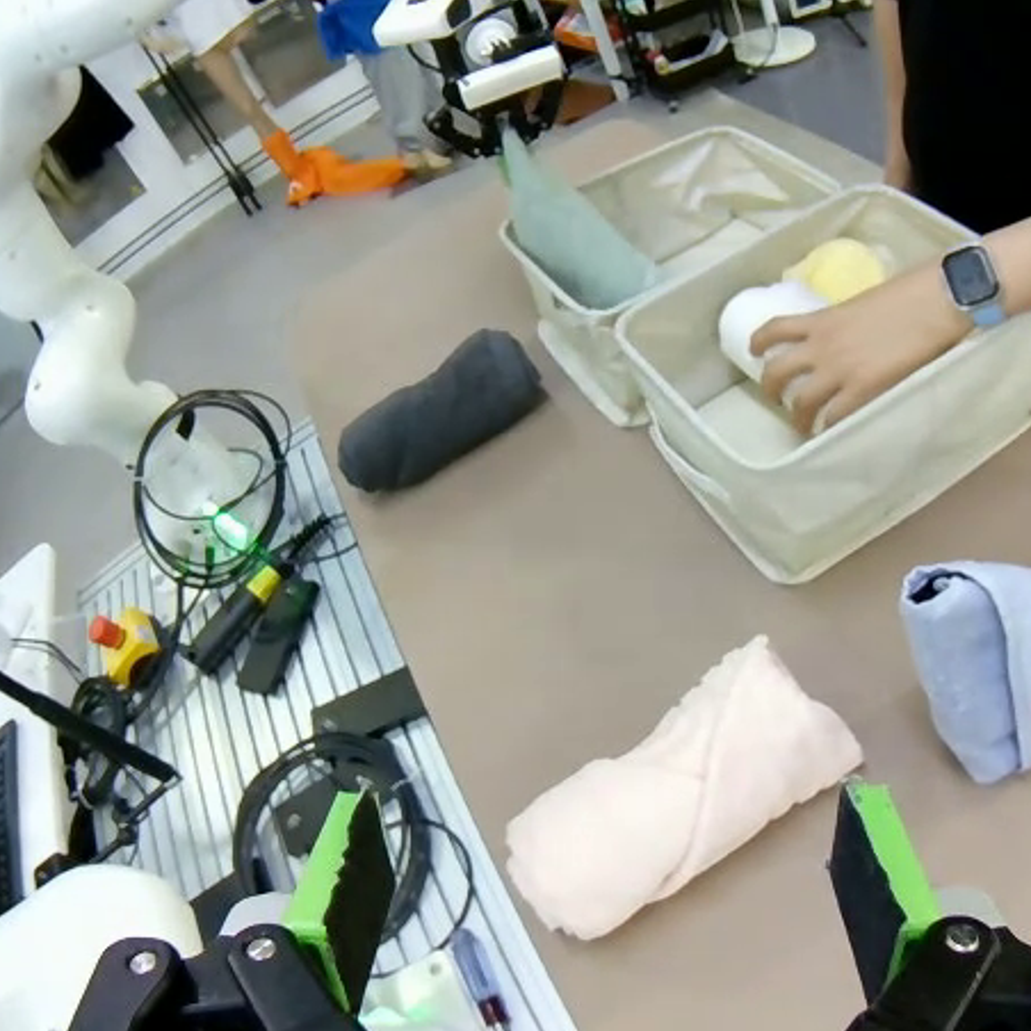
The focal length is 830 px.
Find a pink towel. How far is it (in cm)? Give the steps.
Pixel: (747, 747)
Edge pixels: (534, 906), (808, 698)
Size in the image = √((808 - 534)² + (906 - 698)²) = 344 px
Physical size ≈ 20.7 cm
Distance = focal length · physical size / size in the image = 830 · 20.7 / 344 = 49.9 cm
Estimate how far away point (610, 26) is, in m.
2.79
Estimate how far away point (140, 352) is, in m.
3.19
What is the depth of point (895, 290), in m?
0.55
